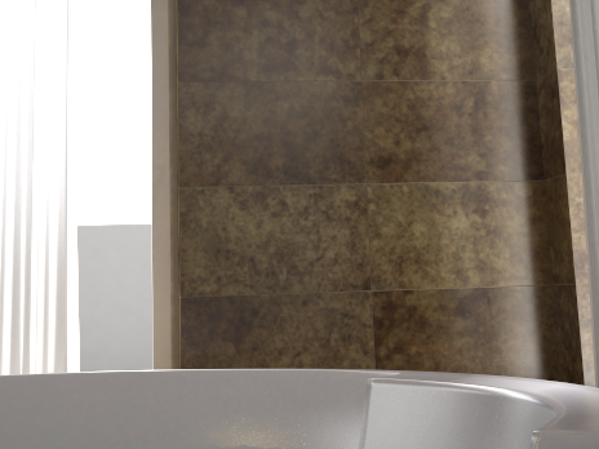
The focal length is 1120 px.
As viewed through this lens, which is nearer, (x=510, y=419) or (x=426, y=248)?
(x=510, y=419)

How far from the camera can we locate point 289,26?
12.6ft

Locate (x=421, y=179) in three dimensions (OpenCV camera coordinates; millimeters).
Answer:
(419, -157, 3861)

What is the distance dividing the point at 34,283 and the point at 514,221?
63.9 inches

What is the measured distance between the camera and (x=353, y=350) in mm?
3787

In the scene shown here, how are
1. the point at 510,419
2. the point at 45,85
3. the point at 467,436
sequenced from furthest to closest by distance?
the point at 45,85
the point at 467,436
the point at 510,419

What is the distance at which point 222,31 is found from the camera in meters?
3.79

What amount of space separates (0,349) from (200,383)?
59.6 inches

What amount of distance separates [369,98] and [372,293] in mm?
660

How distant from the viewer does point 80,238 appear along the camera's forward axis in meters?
6.22

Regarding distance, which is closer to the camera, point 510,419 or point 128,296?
point 510,419

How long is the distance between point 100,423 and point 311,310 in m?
1.58

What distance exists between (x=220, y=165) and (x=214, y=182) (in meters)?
0.06

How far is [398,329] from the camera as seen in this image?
381 centimetres

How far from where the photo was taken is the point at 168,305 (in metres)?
3.81

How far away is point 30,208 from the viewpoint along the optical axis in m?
3.62

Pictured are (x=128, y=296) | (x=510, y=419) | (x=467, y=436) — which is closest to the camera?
(x=510, y=419)

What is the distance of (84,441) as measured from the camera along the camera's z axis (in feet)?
7.35

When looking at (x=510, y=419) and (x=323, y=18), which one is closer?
(x=510, y=419)

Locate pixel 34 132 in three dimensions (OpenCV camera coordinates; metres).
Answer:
(-0.87, -0.31, 3.67)

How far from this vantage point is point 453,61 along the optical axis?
391cm

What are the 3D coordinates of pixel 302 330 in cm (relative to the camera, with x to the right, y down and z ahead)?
(1, 34, 377)

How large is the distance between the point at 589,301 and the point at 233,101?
134 centimetres
